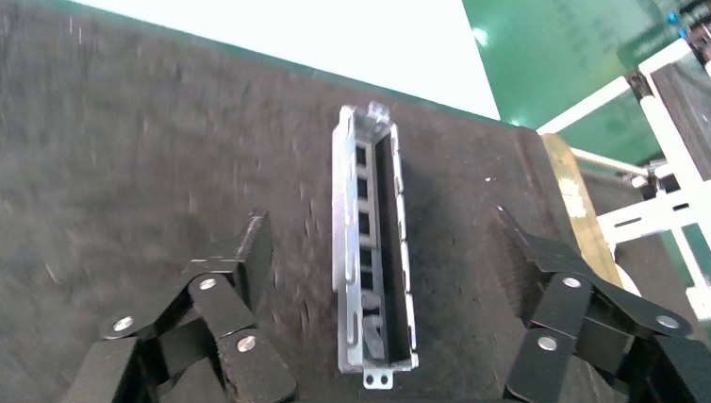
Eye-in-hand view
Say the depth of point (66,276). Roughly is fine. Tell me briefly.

Point (66,276) sits about 13 cm away.

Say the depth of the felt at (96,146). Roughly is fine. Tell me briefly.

The felt at (96,146) sits about 16 cm away.

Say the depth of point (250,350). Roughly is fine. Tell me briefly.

Point (250,350) sits about 9 cm away.

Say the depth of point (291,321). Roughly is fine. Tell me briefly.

Point (291,321) sits about 17 cm away.

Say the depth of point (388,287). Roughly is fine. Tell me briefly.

Point (388,287) sits about 19 cm away.

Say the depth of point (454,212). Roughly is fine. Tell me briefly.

Point (454,212) sits about 25 cm away.

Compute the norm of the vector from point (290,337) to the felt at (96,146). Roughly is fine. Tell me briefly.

roughly 11 cm

